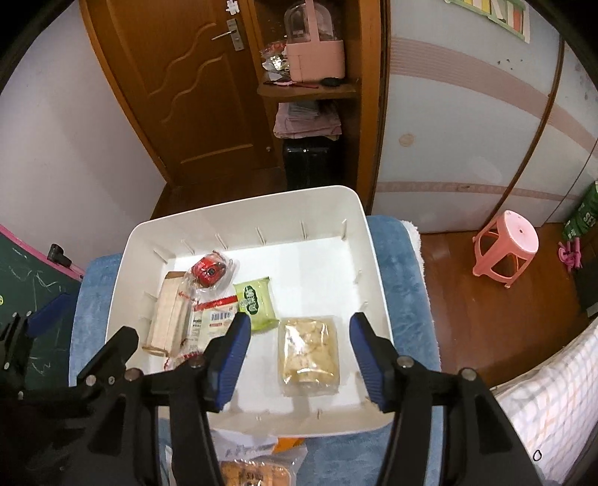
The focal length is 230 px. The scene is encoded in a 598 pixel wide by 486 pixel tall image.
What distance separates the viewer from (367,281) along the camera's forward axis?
228 millimetres

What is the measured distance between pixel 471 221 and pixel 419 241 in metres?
0.98

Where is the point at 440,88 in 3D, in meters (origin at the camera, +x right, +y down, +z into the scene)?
(0.404, -0.486, 0.423)

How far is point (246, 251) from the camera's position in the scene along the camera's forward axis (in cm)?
32.8

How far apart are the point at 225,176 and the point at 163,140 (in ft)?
1.72

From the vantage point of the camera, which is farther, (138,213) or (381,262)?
(138,213)

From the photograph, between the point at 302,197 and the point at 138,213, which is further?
the point at 138,213

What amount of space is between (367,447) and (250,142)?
58.55 inches

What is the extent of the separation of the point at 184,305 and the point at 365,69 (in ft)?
2.06

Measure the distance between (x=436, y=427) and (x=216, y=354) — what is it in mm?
273

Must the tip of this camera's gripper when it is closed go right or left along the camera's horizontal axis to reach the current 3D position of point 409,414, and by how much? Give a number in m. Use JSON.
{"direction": "right", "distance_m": 0.031}

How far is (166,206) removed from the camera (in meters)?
1.41

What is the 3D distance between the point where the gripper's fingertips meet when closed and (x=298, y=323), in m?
0.12

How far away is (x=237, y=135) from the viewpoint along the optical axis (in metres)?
1.22

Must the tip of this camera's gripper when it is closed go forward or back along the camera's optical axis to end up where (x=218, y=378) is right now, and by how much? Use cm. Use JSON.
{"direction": "back", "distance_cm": 6.0}

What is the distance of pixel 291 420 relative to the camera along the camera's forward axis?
184 millimetres

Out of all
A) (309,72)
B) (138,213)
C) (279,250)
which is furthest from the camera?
(138,213)

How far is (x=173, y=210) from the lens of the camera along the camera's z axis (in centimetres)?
136.8

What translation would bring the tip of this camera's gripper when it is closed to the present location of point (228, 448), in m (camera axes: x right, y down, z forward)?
(-0.062, 0.126, 0.007)

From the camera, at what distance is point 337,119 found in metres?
0.83

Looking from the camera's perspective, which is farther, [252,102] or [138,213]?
[138,213]

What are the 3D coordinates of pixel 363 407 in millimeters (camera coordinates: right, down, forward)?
(68, 161, 200)

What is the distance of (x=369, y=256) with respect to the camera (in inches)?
8.56

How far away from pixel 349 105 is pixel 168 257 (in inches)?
27.55

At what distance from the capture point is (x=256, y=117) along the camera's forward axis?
1122 millimetres

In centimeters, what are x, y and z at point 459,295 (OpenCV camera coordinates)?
(76.8, 18.4, 89.2)

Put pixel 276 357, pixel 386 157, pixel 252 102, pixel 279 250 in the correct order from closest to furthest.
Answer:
pixel 276 357, pixel 279 250, pixel 386 157, pixel 252 102
